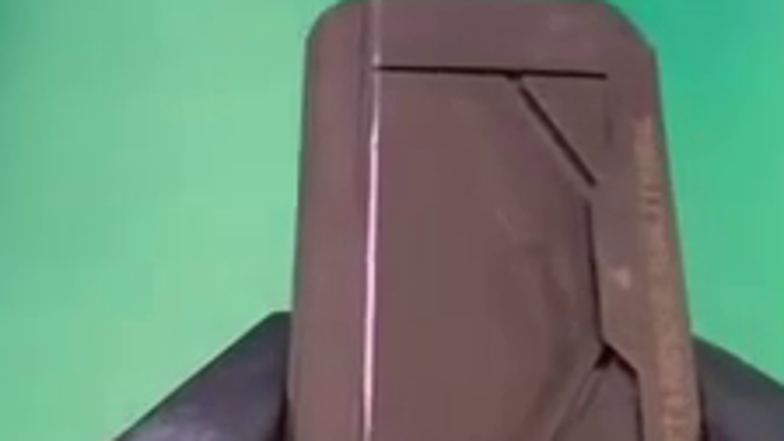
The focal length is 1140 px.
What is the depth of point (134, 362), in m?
0.319
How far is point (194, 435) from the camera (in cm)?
7.9
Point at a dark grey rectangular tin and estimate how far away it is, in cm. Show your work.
Location: (498, 376)
Edges: (292, 374), (694, 374)
Apparent size = 694 - 292 = 402 px
True size ~ 3.0 cm
Distance from the camera = focal length * true size / apparent size = 1140 * 3.0 / 402 = 8.5 cm
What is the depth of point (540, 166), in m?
0.093
